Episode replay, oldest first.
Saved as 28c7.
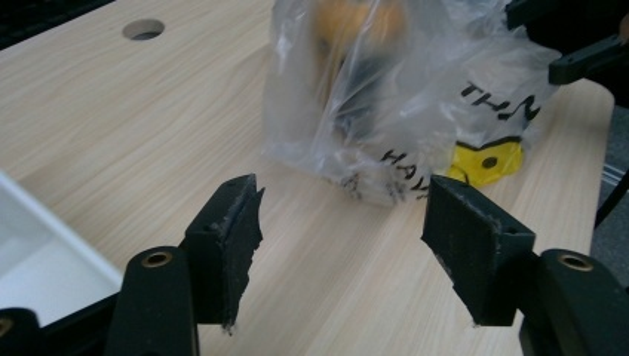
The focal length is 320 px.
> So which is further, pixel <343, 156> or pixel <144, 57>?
pixel <144, 57>
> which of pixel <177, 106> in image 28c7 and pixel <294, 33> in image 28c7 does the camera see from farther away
pixel <177, 106> in image 28c7
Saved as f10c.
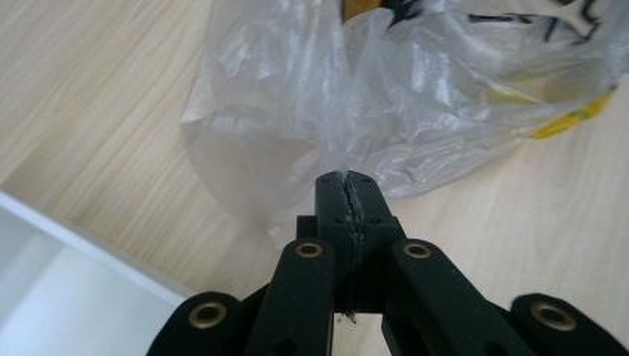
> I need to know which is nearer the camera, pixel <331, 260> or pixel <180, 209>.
pixel <331, 260>
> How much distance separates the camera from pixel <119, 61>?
approx. 25.7 centimeters
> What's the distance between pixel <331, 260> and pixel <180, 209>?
approx. 17.3 centimeters
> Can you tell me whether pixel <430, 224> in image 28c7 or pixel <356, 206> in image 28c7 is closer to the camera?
pixel <430, 224> in image 28c7
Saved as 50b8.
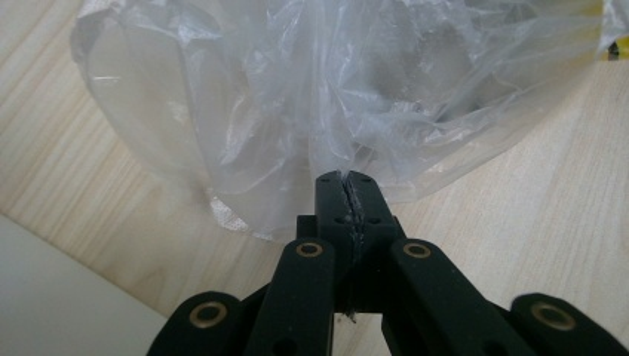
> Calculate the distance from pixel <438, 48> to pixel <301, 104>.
approx. 6.6 centimeters
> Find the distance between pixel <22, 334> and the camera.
approx. 13.8 centimeters
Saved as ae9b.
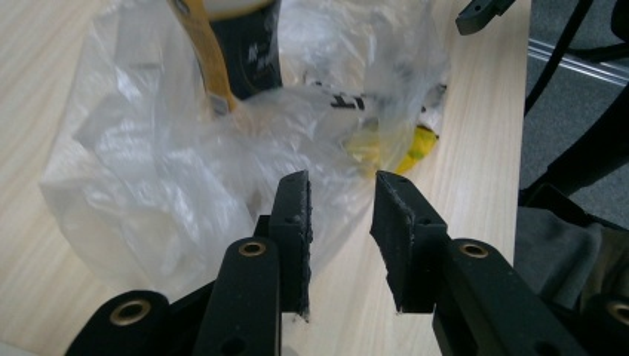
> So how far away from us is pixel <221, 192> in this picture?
approx. 20.6 centimeters
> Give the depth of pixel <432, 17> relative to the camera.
approx. 29.9 centimeters
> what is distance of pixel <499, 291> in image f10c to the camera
approx. 19.1 centimeters
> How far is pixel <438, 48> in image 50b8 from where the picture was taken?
approx. 14.3 centimeters
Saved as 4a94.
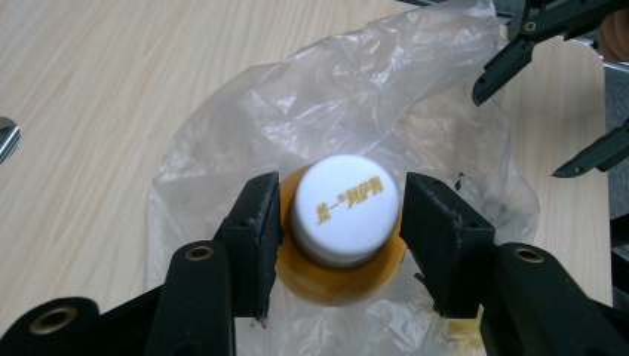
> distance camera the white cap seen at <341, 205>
approx. 8.1 centimeters
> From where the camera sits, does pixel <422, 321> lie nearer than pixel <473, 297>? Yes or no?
no
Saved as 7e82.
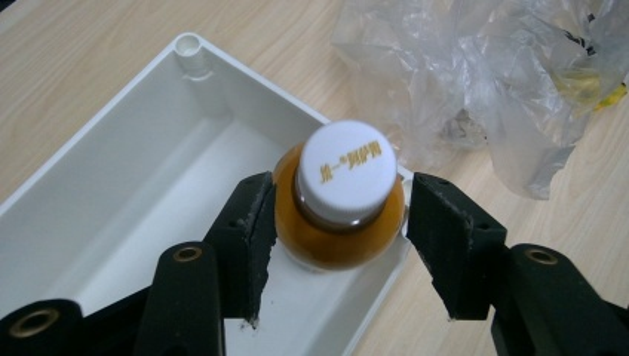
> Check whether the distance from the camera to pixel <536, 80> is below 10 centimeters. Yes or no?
no
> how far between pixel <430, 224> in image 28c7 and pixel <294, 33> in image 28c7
approx. 16.3 centimeters
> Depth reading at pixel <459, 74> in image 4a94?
approx. 26.0 centimeters
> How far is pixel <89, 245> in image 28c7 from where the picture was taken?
approx. 23.0 centimeters
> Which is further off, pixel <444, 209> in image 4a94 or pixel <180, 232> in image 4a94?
pixel <180, 232> in image 4a94
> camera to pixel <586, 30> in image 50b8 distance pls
approx. 13.1 centimeters
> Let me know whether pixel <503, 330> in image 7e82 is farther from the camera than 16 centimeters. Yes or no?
no
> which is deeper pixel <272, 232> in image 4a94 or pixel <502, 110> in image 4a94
pixel <502, 110> in image 4a94
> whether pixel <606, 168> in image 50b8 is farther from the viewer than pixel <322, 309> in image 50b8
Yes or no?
yes
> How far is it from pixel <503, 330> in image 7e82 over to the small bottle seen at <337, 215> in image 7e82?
approx. 5.0 centimeters
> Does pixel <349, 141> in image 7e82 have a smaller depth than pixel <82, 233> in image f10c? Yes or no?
yes
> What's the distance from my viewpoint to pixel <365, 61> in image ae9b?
approx. 27.0 centimeters
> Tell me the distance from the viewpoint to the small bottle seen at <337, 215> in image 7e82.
approx. 9.8 centimeters
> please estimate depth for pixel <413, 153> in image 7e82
approx. 27.5 centimeters
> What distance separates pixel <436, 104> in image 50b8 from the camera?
approx. 13.5 centimeters
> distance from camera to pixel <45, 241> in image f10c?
approx. 20.6 centimeters
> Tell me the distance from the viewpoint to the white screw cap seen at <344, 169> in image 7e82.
approx. 9.6 centimeters
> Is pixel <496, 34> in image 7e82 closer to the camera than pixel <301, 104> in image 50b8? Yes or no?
no
